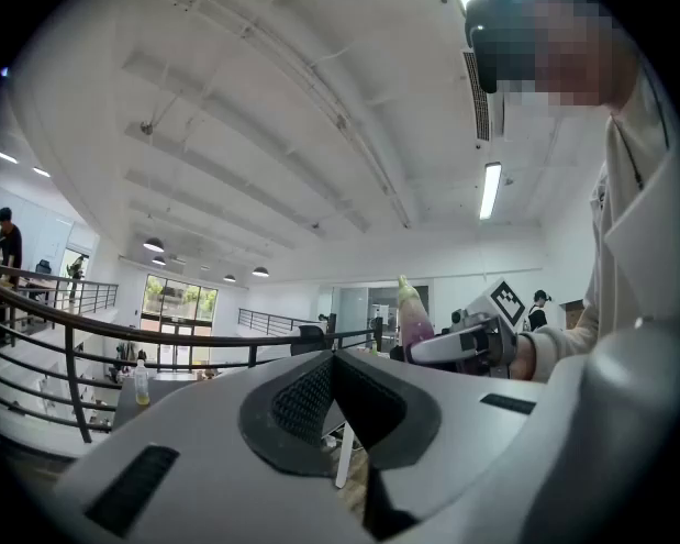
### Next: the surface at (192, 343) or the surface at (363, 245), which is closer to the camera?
The surface at (192, 343)

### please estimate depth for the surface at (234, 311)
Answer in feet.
Around 22.1 ft

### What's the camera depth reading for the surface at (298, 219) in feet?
Around 14.1 ft

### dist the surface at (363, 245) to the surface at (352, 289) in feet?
Around 7.2 ft

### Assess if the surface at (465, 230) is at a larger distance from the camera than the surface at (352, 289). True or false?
False

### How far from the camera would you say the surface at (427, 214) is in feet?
Around 11.1 ft

